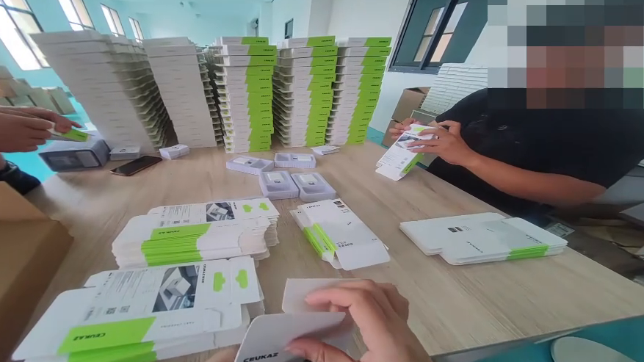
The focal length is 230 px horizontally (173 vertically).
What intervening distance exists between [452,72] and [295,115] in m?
1.82

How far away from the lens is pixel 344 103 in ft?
2.92

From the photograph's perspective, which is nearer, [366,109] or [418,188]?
[418,188]

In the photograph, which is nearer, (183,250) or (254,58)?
(183,250)

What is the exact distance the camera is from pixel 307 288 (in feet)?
0.65

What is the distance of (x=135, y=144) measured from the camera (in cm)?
71.4

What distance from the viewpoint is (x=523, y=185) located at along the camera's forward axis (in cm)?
66.0

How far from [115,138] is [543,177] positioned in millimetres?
1246

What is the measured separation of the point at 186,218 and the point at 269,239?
153 millimetres

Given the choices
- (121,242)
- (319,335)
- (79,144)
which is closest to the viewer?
(319,335)

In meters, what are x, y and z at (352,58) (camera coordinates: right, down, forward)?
(0.091, -0.533, 0.795)

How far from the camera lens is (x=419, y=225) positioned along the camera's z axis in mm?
547

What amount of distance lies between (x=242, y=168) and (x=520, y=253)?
2.206ft

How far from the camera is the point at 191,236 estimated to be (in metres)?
0.31

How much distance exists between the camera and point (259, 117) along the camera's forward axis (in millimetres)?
768

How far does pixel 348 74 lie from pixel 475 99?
16.78 inches

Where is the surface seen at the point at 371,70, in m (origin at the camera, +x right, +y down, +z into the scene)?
(0.157, -0.497, 0.835)

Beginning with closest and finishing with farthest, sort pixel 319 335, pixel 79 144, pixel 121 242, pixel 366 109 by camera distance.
pixel 319 335 < pixel 121 242 < pixel 79 144 < pixel 366 109

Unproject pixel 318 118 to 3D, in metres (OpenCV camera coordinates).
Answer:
(-0.018, -0.316, 0.894)

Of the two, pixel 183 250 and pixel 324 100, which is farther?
pixel 324 100

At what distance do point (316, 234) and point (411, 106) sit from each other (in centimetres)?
238.7

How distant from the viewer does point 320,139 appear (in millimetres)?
963

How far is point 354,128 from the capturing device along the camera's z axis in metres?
0.98
